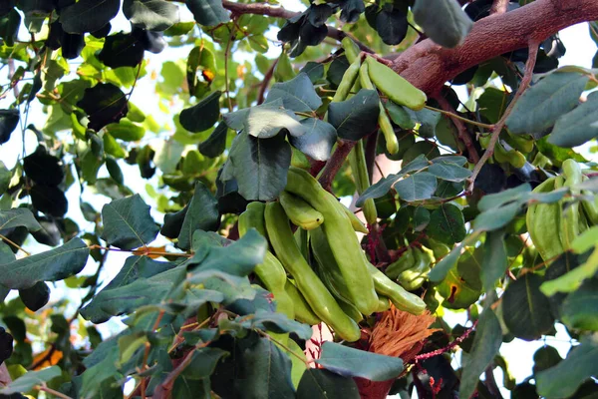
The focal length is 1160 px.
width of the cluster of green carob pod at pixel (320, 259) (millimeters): 127
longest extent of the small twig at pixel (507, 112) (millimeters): 142
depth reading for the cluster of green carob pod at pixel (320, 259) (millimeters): 958
